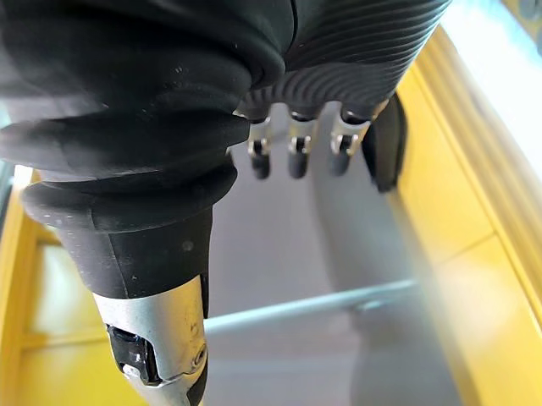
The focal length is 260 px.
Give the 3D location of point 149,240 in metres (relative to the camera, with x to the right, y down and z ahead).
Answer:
(-0.030, 0.007, 0.068)

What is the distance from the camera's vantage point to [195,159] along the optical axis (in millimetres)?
61

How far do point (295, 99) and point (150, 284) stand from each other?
0.314 ft

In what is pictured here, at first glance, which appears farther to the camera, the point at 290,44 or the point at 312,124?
the point at 312,124

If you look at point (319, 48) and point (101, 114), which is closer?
point (101, 114)

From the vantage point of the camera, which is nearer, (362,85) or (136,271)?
(136,271)

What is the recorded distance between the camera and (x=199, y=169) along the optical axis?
0.214ft

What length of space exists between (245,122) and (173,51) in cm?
2.7

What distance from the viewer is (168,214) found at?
0.06 meters

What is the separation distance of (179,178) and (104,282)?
38mm

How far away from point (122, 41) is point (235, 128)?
0.098 feet

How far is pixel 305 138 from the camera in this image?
0.578 feet

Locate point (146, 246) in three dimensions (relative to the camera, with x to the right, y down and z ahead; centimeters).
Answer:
(-3.1, 0.9, 6.8)

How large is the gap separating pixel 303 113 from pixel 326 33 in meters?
0.07

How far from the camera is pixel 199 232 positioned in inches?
2.99

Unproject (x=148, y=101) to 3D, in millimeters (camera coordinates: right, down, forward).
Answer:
(-22, -22, 49)

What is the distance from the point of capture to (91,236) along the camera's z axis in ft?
0.21

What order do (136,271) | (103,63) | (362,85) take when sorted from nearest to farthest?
1. (103,63)
2. (136,271)
3. (362,85)

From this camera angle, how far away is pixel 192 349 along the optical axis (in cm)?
9.0

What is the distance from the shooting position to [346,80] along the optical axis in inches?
4.12

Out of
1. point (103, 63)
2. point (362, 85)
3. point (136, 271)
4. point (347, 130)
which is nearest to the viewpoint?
point (103, 63)

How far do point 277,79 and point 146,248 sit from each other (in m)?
0.06

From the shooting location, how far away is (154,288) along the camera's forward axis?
0.242 feet
